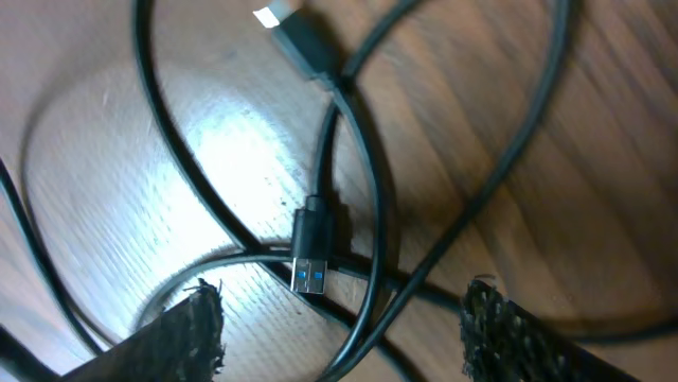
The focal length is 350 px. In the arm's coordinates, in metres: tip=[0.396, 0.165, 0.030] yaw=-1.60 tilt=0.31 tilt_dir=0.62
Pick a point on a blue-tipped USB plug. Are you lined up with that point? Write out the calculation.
Blue-tipped USB plug: pixel (310, 258)
Where the gripper would land: (354, 264)
Gap right in the picture ~ -0.015 m
Gap up in the picture ~ 0.004 m
Picture right, in the arm's axes = (cos(yaw), sin(yaw)) = (cos(-1.60), sin(-1.60)) = (-0.029, -1.000)
Picture up, in the arm's axes = (-sin(yaw), cos(yaw)) = (1.000, -0.029)
Move = gap right * picture right + gap up * picture up = -0.015 * (-0.029, -1.000) + 0.004 * (1.000, -0.029) = (0.004, 0.015) m
Goal = tip + move = (0.396, 0.165) + (0.004, 0.015) = (0.400, 0.180) m
Length of the move = sqrt(0.004**2 + 0.015**2) = 0.016 m
Lined up (within 0.02 m)? 0.016 < 0.02, so yes
